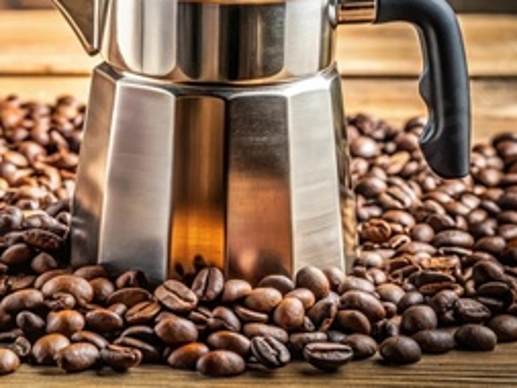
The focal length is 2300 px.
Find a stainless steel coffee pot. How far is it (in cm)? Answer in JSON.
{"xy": [233, 99], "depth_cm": 76.1}
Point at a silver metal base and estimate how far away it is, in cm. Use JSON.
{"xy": [213, 176], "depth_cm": 76.8}
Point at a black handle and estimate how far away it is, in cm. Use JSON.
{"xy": [436, 72], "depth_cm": 78.8}
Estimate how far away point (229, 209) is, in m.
0.769
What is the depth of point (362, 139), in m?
0.965
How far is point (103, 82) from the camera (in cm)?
79.1
